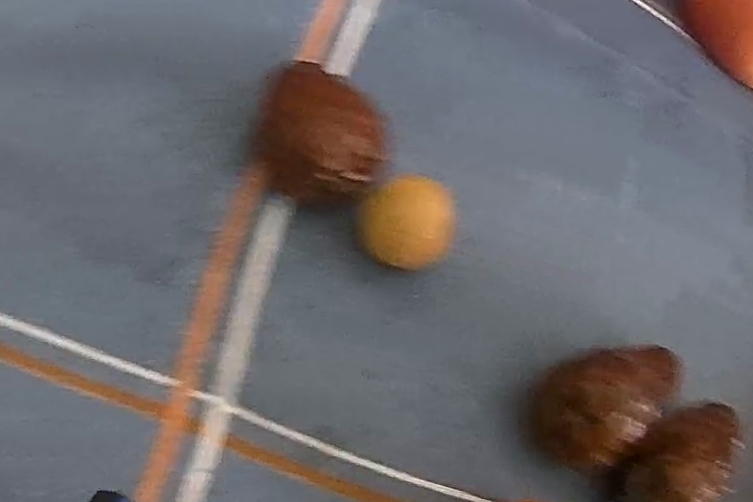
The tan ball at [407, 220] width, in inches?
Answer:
The tan ball at [407, 220]: about 1.0 in.
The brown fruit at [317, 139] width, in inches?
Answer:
The brown fruit at [317, 139]: about 1.3 in.
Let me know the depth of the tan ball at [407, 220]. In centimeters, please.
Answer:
Maybe 15.0 cm.
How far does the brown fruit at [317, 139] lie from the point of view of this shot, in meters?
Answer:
0.143 m.
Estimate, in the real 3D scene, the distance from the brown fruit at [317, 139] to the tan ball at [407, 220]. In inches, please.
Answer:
They're about 1.2 in apart.
